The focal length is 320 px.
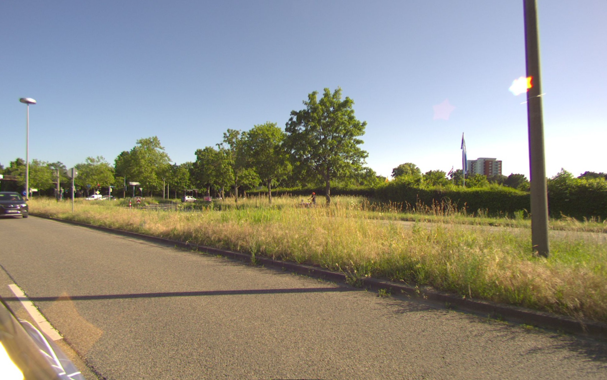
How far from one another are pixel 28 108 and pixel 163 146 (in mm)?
30245

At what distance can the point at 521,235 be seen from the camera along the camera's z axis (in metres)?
6.65

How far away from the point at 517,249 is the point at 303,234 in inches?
186

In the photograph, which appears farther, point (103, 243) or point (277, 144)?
point (277, 144)

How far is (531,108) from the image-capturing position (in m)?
5.65

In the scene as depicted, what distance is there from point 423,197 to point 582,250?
73.1ft

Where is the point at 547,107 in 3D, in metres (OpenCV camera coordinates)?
(4.36, -1.39, 5.53)

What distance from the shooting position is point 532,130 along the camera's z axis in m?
5.58

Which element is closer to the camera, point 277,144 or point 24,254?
point 24,254

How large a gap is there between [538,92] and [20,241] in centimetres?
1384

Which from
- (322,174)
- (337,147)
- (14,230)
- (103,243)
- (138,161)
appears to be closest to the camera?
(103,243)

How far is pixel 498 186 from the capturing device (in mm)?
24075

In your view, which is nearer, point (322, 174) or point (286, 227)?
point (286, 227)

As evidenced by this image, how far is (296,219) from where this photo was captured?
811 centimetres

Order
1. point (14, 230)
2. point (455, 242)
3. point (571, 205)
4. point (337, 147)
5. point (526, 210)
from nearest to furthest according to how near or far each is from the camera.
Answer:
point (455, 242) < point (14, 230) < point (571, 205) < point (526, 210) < point (337, 147)

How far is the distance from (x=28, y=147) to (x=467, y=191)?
46.2 m

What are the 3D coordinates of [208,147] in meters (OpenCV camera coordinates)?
(-19.01, -8.49, 66.06)

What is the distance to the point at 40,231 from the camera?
12.3 metres

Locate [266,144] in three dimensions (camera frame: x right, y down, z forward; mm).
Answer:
(-4087, -5393, 39571)

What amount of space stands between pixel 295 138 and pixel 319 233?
24707 millimetres

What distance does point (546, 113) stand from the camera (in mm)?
5479

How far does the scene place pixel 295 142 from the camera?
31.5m

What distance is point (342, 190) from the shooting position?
154 feet
